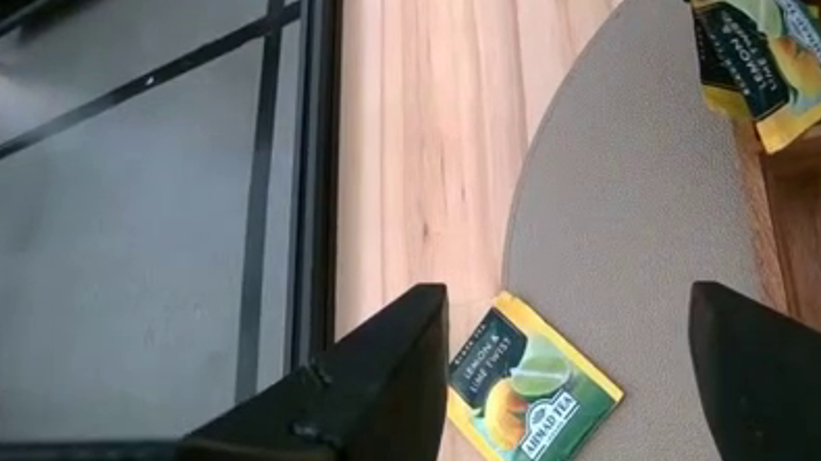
<question>If you stood facing the lens, would the lemon tea packet @ (759,34) be on your right compared to the yellow-green packet @ (533,397)?
a. no
b. yes</question>
<answer>a</answer>
<question>Calling sorted(objects, key=lambda o: o.y) on pixel coordinates with y pointing down, which is last, the lemon tea packet @ (759,34) or the yellow-green packet @ (533,397)?
a. the lemon tea packet
b. the yellow-green packet</question>
<answer>b</answer>
<question>If this photo were mirrored horizontally, which would appear on the left, the yellow-green packet @ (533,397) or the lemon tea packet @ (759,34)?
a. the yellow-green packet
b. the lemon tea packet</question>
<answer>b</answer>
